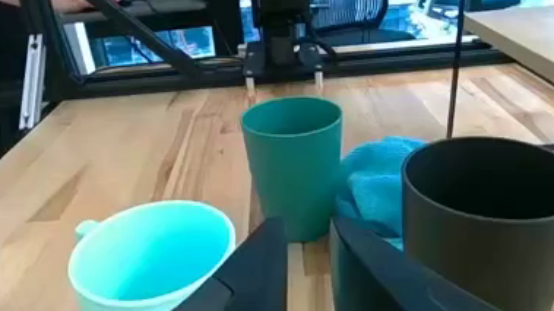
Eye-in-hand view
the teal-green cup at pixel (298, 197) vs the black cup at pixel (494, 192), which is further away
The teal-green cup is further away.

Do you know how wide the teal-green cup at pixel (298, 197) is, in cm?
Approximately 6.7 cm.

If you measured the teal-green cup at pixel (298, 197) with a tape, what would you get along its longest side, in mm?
Best guess, 115 mm.

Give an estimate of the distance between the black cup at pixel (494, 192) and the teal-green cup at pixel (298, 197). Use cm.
About 14.9 cm, straight-line.

